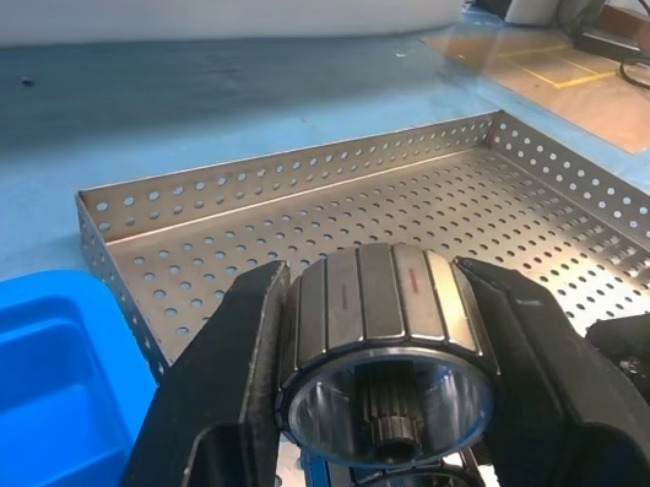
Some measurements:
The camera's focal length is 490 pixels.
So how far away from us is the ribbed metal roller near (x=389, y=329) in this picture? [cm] 7.1 centimetres
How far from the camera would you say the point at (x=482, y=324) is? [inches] 3.2 inches
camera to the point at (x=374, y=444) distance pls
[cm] 7.8 centimetres
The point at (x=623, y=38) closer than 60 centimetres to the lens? nope
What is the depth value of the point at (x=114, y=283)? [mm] 219 millimetres
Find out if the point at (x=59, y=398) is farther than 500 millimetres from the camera nope
